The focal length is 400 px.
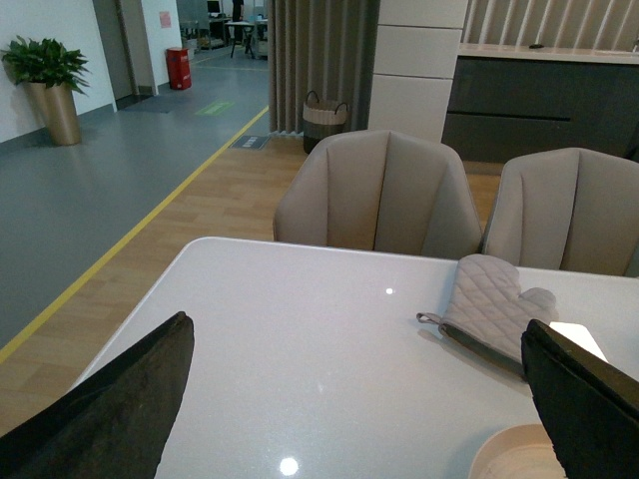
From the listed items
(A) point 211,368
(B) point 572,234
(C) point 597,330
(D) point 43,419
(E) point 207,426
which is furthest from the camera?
(B) point 572,234

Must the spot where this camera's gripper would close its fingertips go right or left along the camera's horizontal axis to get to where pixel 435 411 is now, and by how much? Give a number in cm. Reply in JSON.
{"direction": "right", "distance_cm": 13.2}

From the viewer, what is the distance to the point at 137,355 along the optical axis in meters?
0.08

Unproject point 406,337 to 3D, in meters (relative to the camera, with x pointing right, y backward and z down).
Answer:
(0.130, -0.589, 0.137)

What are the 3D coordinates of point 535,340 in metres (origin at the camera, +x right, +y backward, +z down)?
(0.052, -0.094, 0.023)

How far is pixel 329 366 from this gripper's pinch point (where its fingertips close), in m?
0.46

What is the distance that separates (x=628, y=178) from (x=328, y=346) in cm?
73.3

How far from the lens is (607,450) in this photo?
7.4cm

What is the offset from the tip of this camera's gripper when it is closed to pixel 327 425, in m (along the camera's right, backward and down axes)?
(0.002, -0.358, 0.188)

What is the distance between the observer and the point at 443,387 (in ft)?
1.67

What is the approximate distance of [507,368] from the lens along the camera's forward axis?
526 millimetres

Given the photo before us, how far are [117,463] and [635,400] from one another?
9.3cm

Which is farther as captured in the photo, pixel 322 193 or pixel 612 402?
pixel 322 193

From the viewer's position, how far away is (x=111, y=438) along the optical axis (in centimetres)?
6.7

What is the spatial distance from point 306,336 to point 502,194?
55.4 centimetres

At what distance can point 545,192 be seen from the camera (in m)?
0.86

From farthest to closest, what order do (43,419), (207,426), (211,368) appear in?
(211,368), (207,426), (43,419)

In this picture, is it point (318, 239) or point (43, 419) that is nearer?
point (43, 419)

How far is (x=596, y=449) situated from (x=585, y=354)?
1.8 cm

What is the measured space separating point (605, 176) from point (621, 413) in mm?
957

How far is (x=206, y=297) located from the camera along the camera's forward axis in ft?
2.17

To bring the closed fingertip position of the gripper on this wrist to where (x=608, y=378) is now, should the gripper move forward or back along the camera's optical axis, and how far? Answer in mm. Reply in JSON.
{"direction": "back", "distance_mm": 25}

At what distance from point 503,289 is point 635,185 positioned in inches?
17.20

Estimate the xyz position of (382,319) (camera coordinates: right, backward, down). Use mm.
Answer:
(99, -621, 117)

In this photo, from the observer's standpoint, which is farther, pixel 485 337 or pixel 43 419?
pixel 485 337

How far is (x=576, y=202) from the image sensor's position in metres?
0.86

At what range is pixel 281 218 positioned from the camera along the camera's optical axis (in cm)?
88.9
